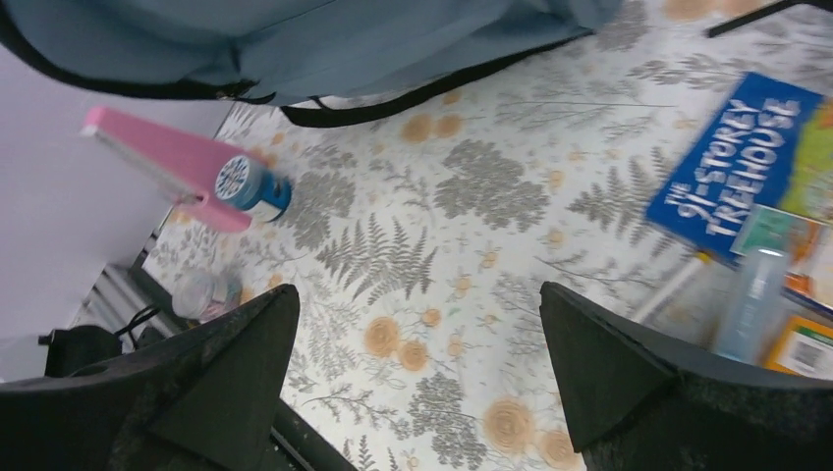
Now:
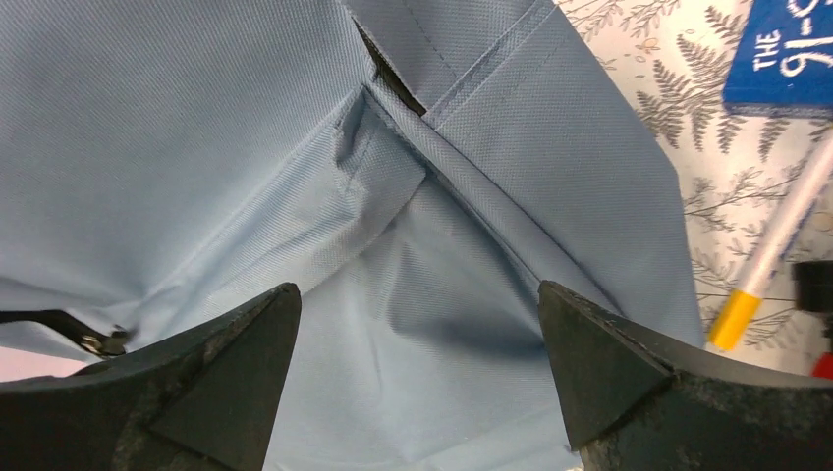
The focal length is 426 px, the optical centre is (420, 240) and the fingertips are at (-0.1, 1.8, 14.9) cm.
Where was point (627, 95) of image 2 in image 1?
[585, 182]
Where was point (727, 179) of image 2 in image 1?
[627, 264]
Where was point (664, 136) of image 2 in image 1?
[599, 221]
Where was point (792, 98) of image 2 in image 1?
[679, 229]
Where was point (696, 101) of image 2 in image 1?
[627, 206]
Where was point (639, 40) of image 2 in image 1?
[607, 147]
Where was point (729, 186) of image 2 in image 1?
[626, 270]
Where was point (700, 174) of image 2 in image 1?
[613, 255]
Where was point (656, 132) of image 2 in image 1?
[594, 216]
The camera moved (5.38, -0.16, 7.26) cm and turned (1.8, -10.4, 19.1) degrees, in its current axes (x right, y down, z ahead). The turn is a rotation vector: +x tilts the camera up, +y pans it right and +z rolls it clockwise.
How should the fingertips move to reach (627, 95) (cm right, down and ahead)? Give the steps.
In image 1: (585, 182)
Lens distortion: small
Corrected for the turn = (585, 182) rotated by (-1.8, 10.4, -19.1) degrees = (649, 123)
Parallax in y = 123 - 95 = 28 px
Pixels from centre = 123 - 240 = -117 px
Depth = (focal length × move down - pixels from centre × move ahead) / parallax = (426 × (-0.16) - (-117) × 7.26) / 28 = (-68.16 - (-849.42)) / 28 = 781.26 / 28 = 27.9 cm
Right of the camera ≈ 13.7 cm
Down from the camera ≈ -9.6 cm
Offset = (right, down, depth) - fingertips = (13.7, -9.6, 27.9) - (-0.1, 1.8, 14.9) = (13.8, -11.4, 13.0) cm
Between the fingers? no
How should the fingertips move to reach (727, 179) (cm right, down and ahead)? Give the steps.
In image 1: (627, 264)
Lens distortion: small, but the point shifts too little to triangulate reliably
Depth ≈ 23.1 cm
Right of the camera ≈ 16.9 cm
Down from the camera ≈ -3.4 cm
Offset = (right, down, depth) - fingertips = (16.9, -3.4, 23.1) - (-0.1, 1.8, 14.9) = (17.0, -5.2, 8.2) cm
Between the fingers? no
